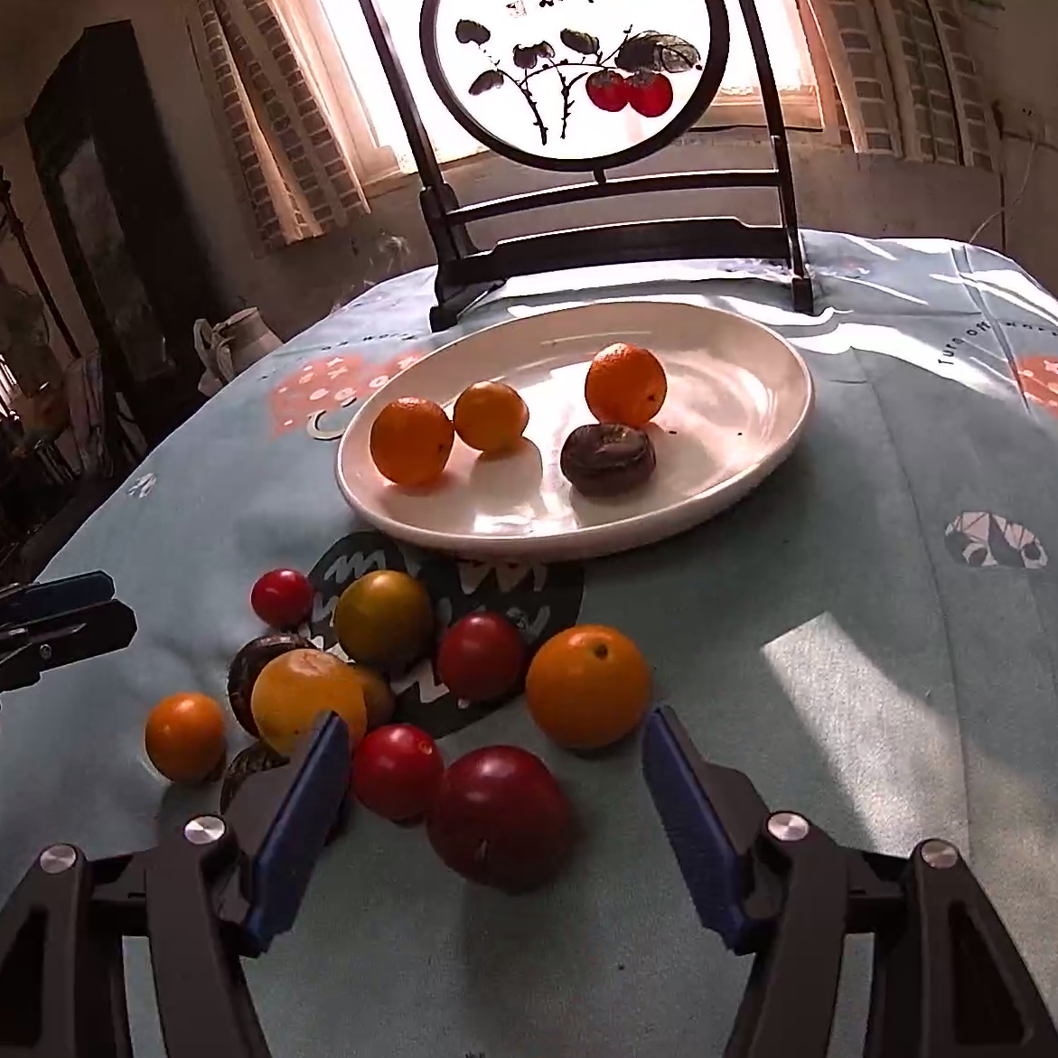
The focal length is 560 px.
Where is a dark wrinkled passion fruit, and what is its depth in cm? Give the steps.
Position in the image: (609, 458)
Opposite edges: (559, 461), (656, 461)
Span in the image = 656 - 559 = 97 px
Physical span: about 4.2 cm
Depth = focal length * physical span / span in the image = 560 * 4.2 / 97 = 24.2 cm
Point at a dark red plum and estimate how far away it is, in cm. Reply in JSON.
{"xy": [499, 815], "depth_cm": 13.2}
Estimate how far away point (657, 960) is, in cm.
11.5
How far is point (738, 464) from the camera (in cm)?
23.4
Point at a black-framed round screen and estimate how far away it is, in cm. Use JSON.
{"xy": [616, 232], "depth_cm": 44.5}
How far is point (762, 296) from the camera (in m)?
0.387
